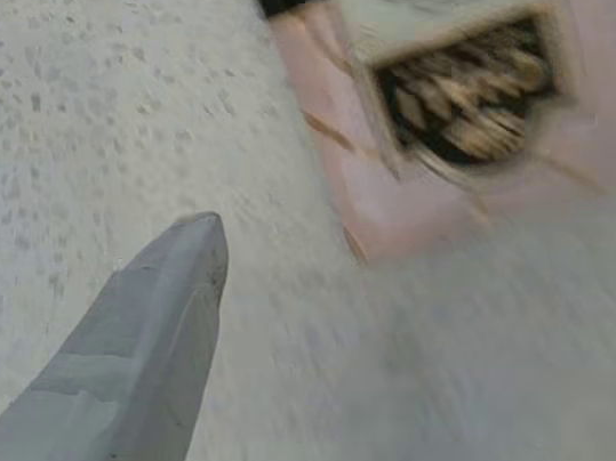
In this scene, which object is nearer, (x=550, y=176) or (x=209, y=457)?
(x=550, y=176)

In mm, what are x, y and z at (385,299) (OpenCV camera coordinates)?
(22, 19, 207)

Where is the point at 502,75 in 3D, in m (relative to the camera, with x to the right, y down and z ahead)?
(0.049, -0.039, 0.185)

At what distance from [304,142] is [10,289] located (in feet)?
0.328

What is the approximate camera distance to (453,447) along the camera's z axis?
21.3cm

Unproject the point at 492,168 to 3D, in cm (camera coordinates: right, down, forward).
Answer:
(4.8, -1.6, 19.1)

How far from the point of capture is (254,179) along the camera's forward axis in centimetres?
20.7

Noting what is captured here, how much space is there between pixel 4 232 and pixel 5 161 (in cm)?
2.1

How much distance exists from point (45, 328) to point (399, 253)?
0.359ft

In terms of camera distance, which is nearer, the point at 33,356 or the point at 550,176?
the point at 550,176

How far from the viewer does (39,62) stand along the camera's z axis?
21.3 centimetres

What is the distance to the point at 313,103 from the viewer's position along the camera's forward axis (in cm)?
19.5

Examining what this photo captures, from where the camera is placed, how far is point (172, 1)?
20.1cm

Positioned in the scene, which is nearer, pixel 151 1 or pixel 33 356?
pixel 151 1

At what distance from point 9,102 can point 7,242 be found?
40 mm

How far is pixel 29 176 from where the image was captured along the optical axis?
0.222 m

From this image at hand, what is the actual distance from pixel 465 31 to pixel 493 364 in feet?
0.298

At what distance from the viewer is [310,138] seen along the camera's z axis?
0.201 meters

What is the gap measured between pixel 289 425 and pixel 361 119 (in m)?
0.094

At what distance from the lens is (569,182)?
0.617ft

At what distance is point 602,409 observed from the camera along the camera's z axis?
200mm
